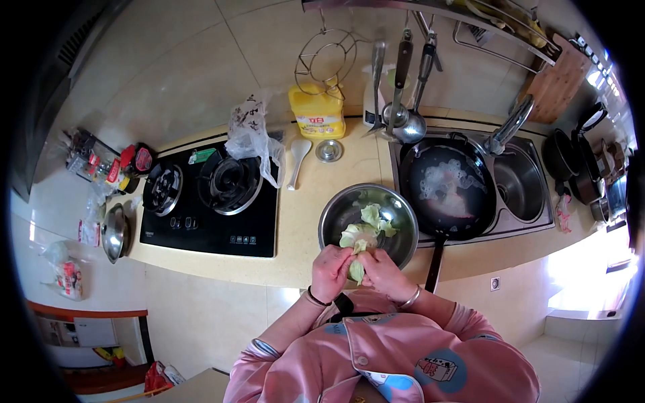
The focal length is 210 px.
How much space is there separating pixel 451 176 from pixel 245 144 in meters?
0.674

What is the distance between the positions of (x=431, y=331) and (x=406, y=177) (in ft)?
1.669

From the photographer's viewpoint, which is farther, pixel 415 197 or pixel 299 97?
pixel 415 197

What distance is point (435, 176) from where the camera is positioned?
62.3cm

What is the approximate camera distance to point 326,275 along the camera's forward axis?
1.151 ft

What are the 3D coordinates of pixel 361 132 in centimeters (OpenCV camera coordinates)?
(11.7, -23.6, 66.0)

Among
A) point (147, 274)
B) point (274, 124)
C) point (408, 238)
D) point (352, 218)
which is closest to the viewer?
point (408, 238)

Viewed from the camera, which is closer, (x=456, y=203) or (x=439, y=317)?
(x=439, y=317)

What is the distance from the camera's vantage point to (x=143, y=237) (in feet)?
2.191

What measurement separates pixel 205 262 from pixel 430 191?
2.619 feet

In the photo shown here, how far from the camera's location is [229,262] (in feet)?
1.986

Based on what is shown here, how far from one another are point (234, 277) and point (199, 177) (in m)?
0.351

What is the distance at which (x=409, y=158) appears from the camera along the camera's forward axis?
65.0cm

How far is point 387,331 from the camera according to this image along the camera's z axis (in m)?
0.249

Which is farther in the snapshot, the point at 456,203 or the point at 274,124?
the point at 274,124

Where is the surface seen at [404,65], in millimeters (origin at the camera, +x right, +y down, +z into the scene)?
(149, -264, 313)

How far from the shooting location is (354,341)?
0.247m

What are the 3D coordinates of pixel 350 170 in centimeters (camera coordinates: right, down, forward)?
(7.2, -9.9, 63.4)

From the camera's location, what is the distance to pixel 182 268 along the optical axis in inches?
24.37

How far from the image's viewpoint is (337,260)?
36.2cm

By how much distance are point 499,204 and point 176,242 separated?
3.998 feet

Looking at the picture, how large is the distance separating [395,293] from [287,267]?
333mm

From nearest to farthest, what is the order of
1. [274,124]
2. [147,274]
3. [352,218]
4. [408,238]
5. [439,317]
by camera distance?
[439,317], [408,238], [352,218], [274,124], [147,274]
